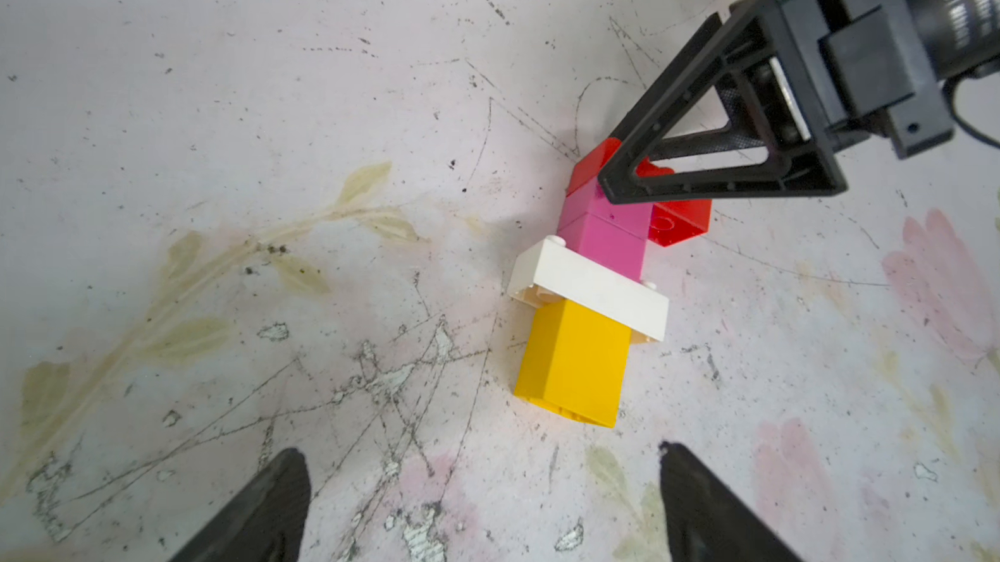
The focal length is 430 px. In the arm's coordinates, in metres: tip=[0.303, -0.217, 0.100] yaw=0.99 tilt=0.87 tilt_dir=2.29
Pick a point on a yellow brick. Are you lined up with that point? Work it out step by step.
Yellow brick: pixel (574, 363)
Where the gripper would land if lowered straight down: (421, 440)
Gap right in the image ~ 0.054 m
Gap up in the image ~ 0.027 m
Image right, in the arm's axes = (cos(yaw), sin(yaw)) = (cos(0.99), sin(0.99)) = (0.549, 0.836)
Image up, in the arm's axes = (-sin(yaw), cos(yaw)) = (-0.836, 0.549)
Move = gap right * image right + gap up * image up = 0.054 * (0.549, 0.836) + 0.027 * (-0.836, 0.549) = (0.007, 0.060) m
Target = tip + move = (0.303, -0.217) + (0.007, 0.060) = (0.310, -0.157) m
Distance to move = sqrt(0.007**2 + 0.060**2) = 0.060 m
Lined up (within 0.02 m)? 0.060 >= 0.02, so no
